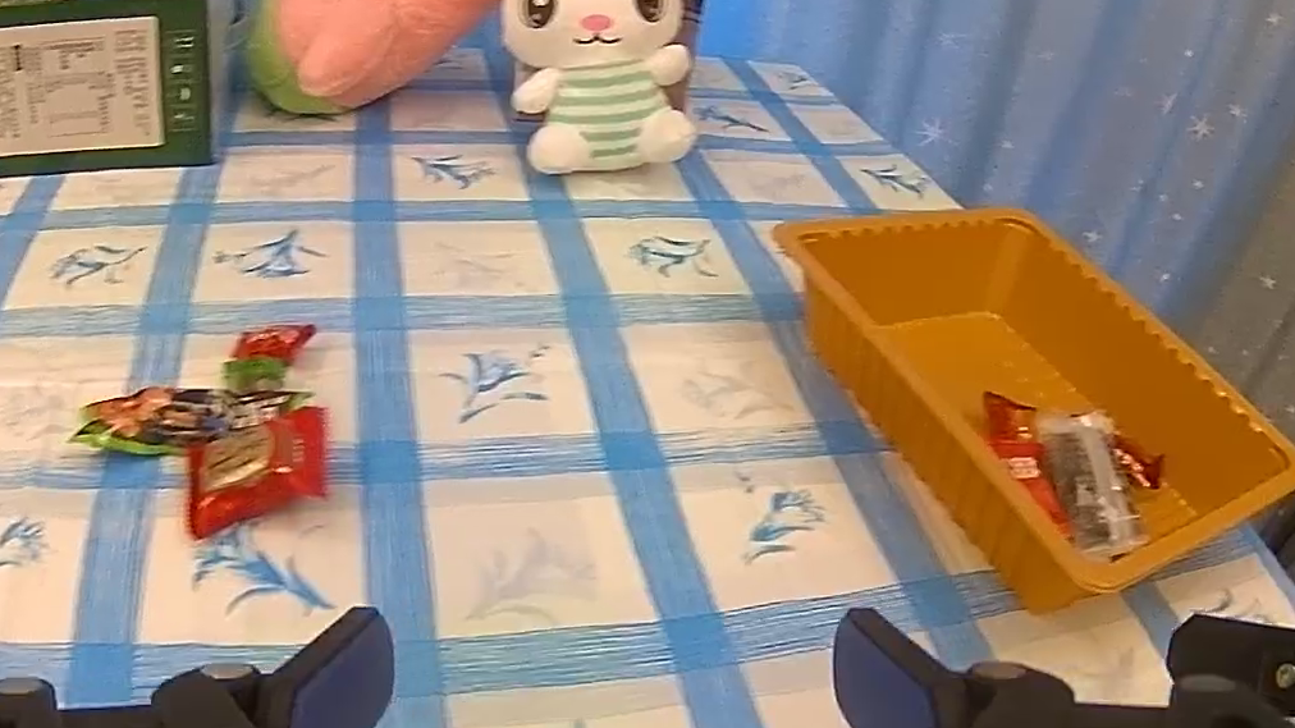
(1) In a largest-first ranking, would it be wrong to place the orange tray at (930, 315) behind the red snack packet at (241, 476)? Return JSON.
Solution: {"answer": "yes"}
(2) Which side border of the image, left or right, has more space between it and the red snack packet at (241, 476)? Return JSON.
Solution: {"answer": "right"}
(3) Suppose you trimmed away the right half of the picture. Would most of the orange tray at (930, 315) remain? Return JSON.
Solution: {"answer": "no"}
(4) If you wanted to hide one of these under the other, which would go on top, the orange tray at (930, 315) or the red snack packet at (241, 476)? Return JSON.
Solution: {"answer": "the orange tray"}
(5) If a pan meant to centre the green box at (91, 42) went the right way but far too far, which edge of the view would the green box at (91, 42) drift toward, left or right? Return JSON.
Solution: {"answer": "right"}
